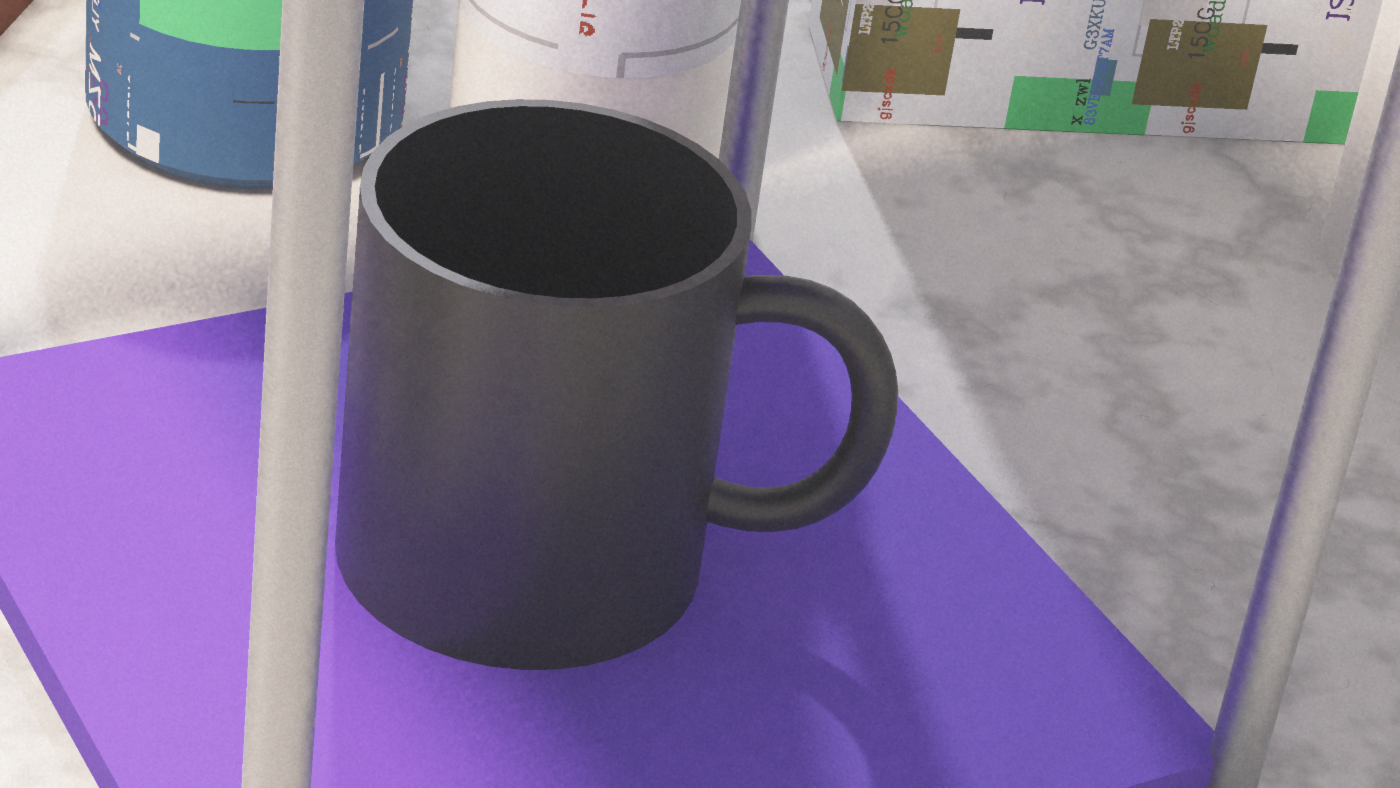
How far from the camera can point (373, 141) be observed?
874 millimetres

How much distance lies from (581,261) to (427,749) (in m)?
0.121

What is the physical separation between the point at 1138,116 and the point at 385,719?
1.158ft

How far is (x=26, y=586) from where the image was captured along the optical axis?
705 millimetres

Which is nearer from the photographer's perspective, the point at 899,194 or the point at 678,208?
the point at 678,208

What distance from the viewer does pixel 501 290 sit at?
2.138ft

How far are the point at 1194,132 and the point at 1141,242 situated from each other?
64mm

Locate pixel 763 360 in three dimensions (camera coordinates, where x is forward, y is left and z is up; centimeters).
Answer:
(81.1, -1.6, 0.8)

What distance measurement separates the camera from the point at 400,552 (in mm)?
695

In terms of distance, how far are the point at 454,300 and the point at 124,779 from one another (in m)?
0.117

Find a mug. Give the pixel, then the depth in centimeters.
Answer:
[556,410], 66.4 centimeters

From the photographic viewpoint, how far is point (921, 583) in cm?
74.4

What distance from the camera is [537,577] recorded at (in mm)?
688

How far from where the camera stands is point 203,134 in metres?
0.851

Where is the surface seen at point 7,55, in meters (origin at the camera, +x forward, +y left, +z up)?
(0.908, 0.191, 0.093)

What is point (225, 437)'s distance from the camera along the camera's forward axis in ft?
2.487

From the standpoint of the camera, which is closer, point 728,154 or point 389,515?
point 389,515

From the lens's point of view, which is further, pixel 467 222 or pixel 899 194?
pixel 899 194
